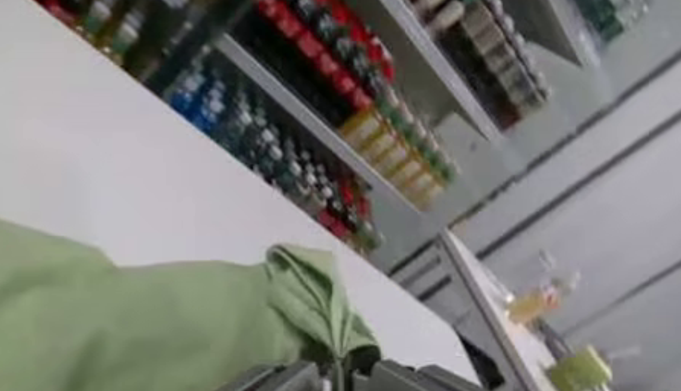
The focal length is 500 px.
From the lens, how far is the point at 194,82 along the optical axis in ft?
4.19

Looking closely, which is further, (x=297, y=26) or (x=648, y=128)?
(x=648, y=128)

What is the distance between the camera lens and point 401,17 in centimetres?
133.3

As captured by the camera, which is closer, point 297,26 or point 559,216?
point 297,26

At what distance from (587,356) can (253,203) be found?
1.14 meters

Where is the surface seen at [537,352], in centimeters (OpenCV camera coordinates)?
(56.3, 45.2, 145.1)

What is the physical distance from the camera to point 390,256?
67.37 inches

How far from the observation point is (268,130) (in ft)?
4.55

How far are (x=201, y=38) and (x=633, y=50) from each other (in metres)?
1.22

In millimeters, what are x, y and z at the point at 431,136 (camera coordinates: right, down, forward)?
(276, -179, 1577)

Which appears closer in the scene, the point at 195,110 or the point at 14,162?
the point at 14,162

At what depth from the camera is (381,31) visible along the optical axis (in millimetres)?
1618

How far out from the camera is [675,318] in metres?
3.48

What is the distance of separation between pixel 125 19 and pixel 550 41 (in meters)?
1.28

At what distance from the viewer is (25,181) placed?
0.30 m

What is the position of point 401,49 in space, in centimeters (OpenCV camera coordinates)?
(19.3, -46.9, 167.8)

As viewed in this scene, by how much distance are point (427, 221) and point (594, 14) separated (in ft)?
2.49

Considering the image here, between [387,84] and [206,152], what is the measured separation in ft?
3.35

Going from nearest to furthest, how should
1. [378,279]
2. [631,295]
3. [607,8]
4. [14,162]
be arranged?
[14,162], [378,279], [607,8], [631,295]

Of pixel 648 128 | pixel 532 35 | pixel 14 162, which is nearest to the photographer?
pixel 14 162

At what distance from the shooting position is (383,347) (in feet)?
1.94

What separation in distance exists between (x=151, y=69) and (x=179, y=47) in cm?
8.0

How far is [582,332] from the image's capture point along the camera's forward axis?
3362mm
